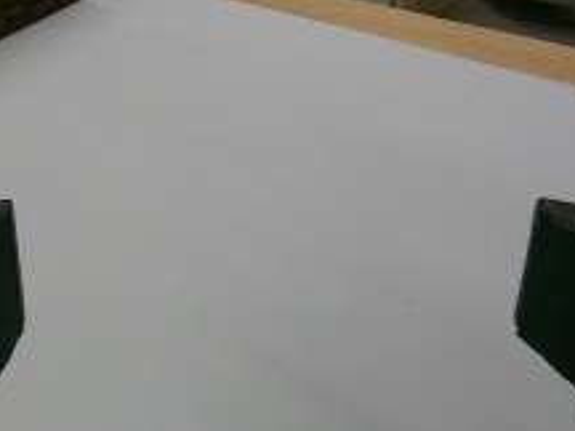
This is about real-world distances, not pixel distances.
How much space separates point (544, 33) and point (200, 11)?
4.872ft

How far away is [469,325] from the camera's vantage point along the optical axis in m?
0.259

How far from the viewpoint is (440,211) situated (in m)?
0.310

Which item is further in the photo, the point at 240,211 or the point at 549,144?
the point at 549,144

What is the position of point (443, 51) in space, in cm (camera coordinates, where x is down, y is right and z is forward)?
(-12.9, 12.0, 46.5)

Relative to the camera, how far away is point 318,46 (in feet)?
1.456

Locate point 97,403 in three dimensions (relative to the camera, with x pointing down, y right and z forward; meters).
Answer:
(0.076, -0.077, 0.230)

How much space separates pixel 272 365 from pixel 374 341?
0.144 feet

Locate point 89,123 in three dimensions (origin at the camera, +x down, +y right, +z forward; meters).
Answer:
(-0.061, -0.133, 0.372)

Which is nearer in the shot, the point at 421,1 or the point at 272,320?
the point at 272,320

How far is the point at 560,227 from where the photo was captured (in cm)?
9.0

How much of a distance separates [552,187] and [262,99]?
0.181m

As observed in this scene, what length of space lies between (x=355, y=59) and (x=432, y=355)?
247 mm

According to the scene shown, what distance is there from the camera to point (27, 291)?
0.883 feet

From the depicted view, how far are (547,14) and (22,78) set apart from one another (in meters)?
1.744

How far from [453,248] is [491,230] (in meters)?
0.024

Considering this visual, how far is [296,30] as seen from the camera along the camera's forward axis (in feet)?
1.514

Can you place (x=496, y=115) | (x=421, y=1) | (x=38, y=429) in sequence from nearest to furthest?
(x=38, y=429)
(x=496, y=115)
(x=421, y=1)

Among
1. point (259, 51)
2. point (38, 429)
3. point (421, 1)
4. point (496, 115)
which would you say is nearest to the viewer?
point (38, 429)

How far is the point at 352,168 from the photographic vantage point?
0.336 metres

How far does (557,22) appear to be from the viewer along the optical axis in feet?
5.724

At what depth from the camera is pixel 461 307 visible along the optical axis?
0.872 feet

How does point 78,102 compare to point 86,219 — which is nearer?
point 86,219
